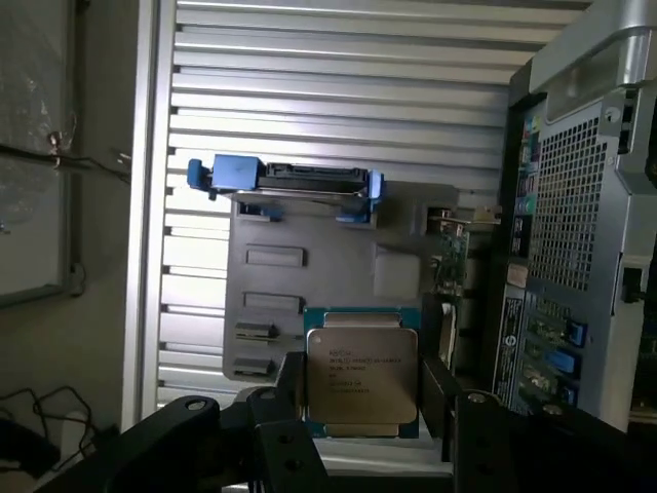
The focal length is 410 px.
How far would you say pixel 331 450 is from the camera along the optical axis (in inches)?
16.06

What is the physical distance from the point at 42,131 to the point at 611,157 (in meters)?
1.307

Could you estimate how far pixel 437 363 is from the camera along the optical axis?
0.435 feet

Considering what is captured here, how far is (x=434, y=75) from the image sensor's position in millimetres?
385

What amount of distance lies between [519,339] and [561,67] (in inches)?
9.17

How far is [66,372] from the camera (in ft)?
4.254

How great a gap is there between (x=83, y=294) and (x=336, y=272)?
117.9 centimetres

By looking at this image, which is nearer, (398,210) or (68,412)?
(398,210)

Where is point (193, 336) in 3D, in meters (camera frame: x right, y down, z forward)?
(-0.138, 0.087, 0.415)

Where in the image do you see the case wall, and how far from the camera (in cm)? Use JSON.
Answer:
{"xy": [585, 257], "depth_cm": 25.2}

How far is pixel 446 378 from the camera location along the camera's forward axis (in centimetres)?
12.1

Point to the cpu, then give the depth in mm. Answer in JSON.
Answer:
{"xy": [361, 378], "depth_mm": 136}

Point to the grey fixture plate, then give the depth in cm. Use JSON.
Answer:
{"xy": [308, 262], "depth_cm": 39.5}

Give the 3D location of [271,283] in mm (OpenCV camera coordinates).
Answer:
(-55, 32, 394)

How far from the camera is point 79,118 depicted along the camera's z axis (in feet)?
3.968

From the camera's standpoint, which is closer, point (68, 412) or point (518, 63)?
point (518, 63)

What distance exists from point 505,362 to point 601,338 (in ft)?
0.527

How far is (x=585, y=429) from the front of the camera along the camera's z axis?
0.087 metres

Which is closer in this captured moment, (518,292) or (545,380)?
(545,380)

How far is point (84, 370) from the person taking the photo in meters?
1.291
